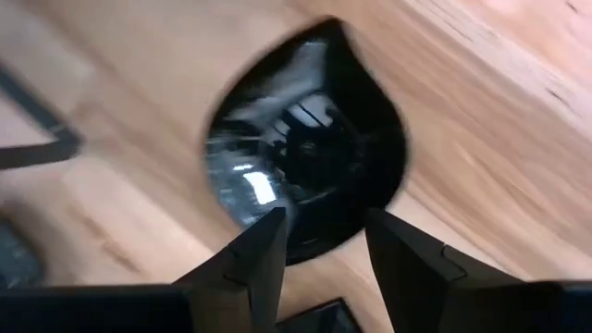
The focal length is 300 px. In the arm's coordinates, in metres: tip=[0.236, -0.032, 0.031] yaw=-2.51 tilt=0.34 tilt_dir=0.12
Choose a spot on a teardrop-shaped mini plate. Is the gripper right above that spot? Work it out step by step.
Teardrop-shaped mini plate: at (310, 180)
Going straight down, the gripper lands at: (340, 198)
Gap right in the picture: about -0.013 m
Gap up in the picture: about 0.007 m
Picture right, in the arm's axes = (cos(yaw), sin(yaw)) = (cos(-2.51), sin(-2.51)) = (-0.807, -0.590)
Picture up, in the arm's axes = (-sin(yaw), cos(yaw)) = (0.590, -0.807)
Move = gap right * picture right + gap up * picture up = -0.013 * (-0.807, -0.590) + 0.007 * (0.590, -0.807) = (0.015, 0.002) m
Goal = tip + move = (0.236, -0.032) + (0.015, 0.002) = (0.251, -0.030) m
Distance to move = sqrt(0.015^2 + 0.002^2) = 0.015 m
Lined up (within 0.02 m)? 0.015 < 0.02, so yes
